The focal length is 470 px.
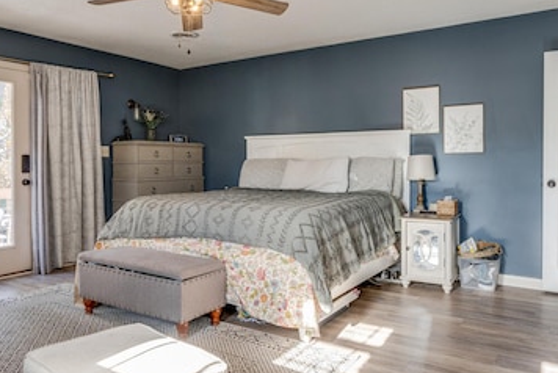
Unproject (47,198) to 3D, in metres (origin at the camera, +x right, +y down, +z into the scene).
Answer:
(-2.36, 0.12, 4.72)

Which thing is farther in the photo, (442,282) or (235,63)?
(235,63)

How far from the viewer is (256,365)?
104 inches

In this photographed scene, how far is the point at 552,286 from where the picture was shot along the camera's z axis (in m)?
4.09

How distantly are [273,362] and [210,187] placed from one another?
12.8 ft

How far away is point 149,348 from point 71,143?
146 inches

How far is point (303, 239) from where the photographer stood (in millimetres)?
3077

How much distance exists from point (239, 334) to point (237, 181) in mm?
3248

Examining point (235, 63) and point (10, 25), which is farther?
point (235, 63)

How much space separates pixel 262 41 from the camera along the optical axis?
200 inches

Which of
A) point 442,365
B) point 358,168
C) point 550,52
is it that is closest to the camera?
point 442,365

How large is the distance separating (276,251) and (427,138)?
236cm

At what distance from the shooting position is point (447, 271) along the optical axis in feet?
13.5

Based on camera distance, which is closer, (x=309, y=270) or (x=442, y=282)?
(x=309, y=270)

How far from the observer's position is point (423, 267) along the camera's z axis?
4245 millimetres

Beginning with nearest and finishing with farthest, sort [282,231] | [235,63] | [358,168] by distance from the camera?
[282,231], [358,168], [235,63]

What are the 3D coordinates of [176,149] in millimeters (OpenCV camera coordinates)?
(-1284, -462, 5827)

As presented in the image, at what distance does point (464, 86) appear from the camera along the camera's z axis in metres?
4.51

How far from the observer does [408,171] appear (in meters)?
4.64

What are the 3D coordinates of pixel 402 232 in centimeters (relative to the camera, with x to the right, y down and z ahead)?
(109, 41, 432)

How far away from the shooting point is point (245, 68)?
5.92 meters

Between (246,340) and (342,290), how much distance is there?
31.7 inches

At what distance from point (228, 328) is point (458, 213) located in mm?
2456
